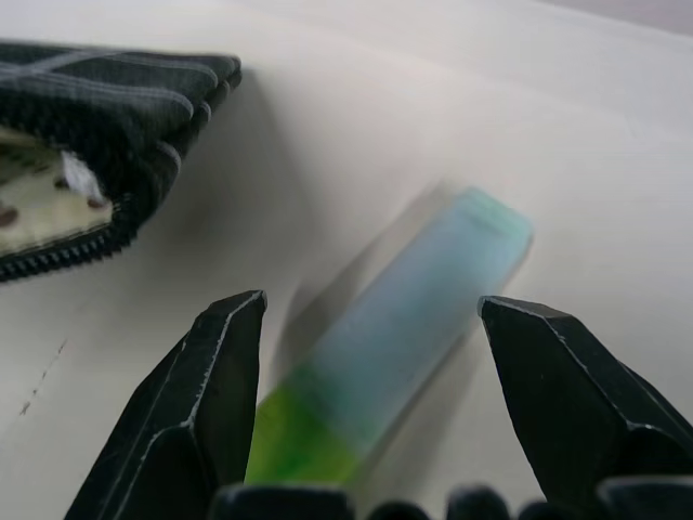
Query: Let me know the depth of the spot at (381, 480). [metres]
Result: approx. 0.106 metres
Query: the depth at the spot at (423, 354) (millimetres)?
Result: approx. 113 millimetres
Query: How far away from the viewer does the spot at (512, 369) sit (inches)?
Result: approx. 3.4 inches
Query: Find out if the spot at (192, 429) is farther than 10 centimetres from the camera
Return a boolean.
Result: false
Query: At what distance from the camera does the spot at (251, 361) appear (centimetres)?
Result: approx. 8.6 centimetres
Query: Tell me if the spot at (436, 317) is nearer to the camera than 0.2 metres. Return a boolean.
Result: true
